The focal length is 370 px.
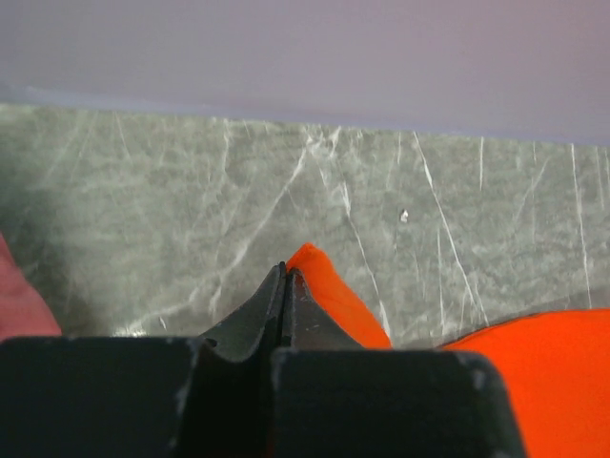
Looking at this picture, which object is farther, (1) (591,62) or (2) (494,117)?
(2) (494,117)

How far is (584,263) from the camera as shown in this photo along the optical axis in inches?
16.51

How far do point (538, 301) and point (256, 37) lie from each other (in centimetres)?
36.5

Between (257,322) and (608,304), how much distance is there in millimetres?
483

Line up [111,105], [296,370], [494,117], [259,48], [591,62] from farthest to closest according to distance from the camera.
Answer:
1. [494,117]
2. [591,62]
3. [111,105]
4. [259,48]
5. [296,370]

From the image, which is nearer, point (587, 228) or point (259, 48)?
point (259, 48)

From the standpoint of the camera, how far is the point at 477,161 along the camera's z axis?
15.89 inches

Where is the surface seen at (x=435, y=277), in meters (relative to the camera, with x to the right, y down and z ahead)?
(0.122, 0.043, 0.347)

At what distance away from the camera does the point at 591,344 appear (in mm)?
376

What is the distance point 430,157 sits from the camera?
0.382 metres

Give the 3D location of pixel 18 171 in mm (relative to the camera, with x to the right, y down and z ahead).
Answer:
(-197, -42, 255)

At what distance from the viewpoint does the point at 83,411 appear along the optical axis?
0.099ft

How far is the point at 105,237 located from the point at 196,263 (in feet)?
0.216

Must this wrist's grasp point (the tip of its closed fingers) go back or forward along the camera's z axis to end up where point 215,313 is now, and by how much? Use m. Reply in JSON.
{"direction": "forward", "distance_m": 0.125}

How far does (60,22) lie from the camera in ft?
0.713

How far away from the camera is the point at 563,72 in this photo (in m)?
0.329

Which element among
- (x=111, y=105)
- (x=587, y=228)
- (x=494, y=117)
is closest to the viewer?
(x=111, y=105)

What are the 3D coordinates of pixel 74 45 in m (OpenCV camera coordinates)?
(-0.145, -0.118, 0.234)

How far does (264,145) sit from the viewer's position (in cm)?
32.3

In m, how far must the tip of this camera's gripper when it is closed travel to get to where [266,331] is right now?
0.066

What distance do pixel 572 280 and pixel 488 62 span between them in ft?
0.857

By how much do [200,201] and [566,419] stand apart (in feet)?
1.278

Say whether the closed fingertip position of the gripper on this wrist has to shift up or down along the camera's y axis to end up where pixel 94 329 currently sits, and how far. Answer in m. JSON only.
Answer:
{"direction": "down", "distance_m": 0.048}

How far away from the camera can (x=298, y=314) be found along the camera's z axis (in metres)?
0.095

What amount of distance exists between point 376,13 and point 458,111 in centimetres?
17.1

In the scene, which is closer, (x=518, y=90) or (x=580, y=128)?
(x=518, y=90)

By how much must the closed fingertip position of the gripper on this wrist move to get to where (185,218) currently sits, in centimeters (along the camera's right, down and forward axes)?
(-8.4, -2.7, 13.5)
